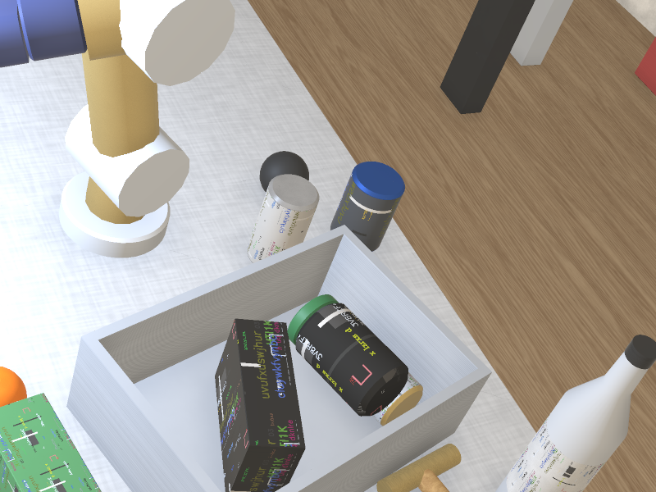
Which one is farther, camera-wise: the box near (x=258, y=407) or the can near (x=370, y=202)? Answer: The can.
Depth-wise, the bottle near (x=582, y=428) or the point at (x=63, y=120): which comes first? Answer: The bottle near (x=582, y=428).
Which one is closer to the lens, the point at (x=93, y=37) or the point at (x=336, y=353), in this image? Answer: The point at (x=93, y=37).
